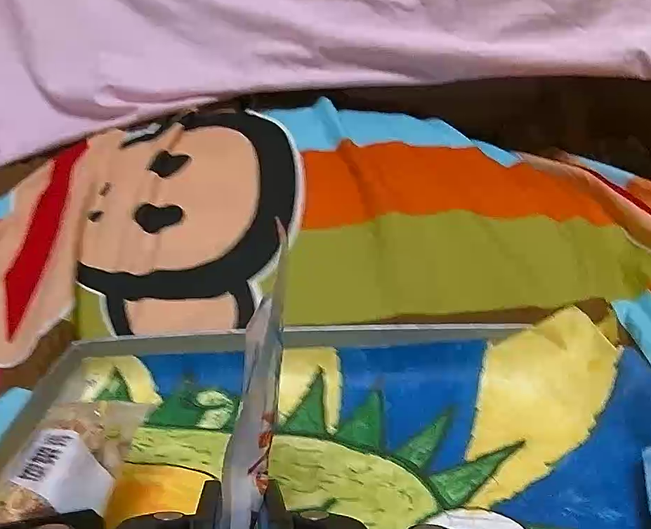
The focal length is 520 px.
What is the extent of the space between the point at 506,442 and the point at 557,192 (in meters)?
0.244

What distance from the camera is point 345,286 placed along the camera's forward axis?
363 millimetres

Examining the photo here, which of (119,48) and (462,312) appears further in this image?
(119,48)

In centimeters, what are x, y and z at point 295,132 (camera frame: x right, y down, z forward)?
(-2.5, -12.2, 47.1)

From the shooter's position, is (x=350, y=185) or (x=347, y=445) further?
(x=350, y=185)

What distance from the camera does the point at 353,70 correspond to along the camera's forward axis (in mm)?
495

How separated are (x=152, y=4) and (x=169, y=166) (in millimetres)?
257

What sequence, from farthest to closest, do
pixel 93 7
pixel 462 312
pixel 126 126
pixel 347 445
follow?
pixel 93 7 → pixel 126 126 → pixel 462 312 → pixel 347 445

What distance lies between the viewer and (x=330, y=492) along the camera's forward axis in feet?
0.783

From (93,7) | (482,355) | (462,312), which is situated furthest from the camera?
(93,7)

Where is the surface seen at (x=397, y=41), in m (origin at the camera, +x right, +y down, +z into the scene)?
(0.075, -0.217, 0.473)

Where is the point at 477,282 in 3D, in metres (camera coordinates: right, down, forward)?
(0.106, 0.009, 0.356)

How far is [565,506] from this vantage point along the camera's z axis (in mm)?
217

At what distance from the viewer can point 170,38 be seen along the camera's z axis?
0.547 meters

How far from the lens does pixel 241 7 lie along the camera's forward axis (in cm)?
51.5

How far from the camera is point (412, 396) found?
302 millimetres

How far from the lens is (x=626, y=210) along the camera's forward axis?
0.395 meters

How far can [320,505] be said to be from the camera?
0.756 ft

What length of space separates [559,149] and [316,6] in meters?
0.318

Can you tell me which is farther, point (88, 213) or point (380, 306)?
point (88, 213)

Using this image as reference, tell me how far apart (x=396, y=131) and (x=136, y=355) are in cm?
29.5

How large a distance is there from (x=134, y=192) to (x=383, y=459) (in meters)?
0.308

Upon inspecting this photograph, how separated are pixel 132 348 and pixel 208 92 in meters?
0.296
